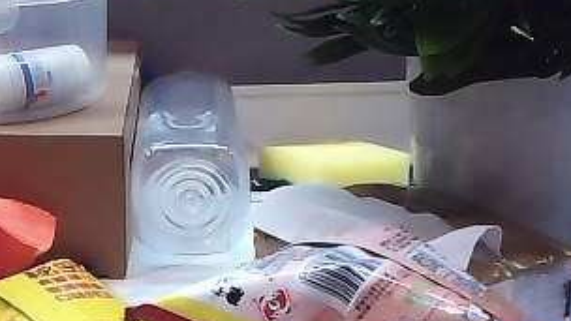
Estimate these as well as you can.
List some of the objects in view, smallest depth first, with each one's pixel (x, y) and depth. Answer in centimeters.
- clear water bottle: [190, 177]; 51.0 cm
- yellow sponge: [340, 162]; 59.1 cm

